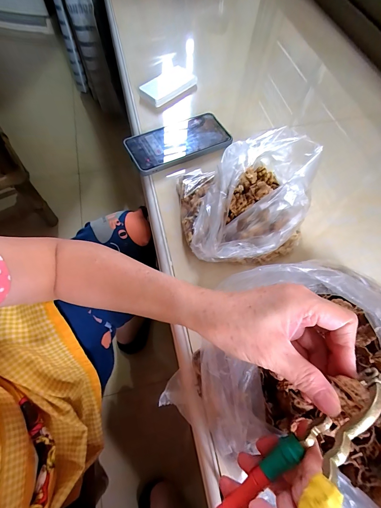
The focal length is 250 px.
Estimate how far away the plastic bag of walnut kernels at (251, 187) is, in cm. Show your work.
Edge pixels: (179, 195), (310, 195)
True span across the view ≈ 16.1 cm
Span in the image = 310 − 179 = 131 px
Distance from the camera = focal length × true span / span in the image = 250 × 16.1 / 131 = 30.7 cm
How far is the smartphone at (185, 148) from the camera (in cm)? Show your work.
Edge pixels: (130, 158), (224, 127)
True span across the view ≈ 15.5 cm
Span in the image = √((224 − 130)² + (158 − 127)²) = 99 px
Distance from the camera = focal length × true span / span in the image = 250 × 15.5 / 99 = 39.1 cm
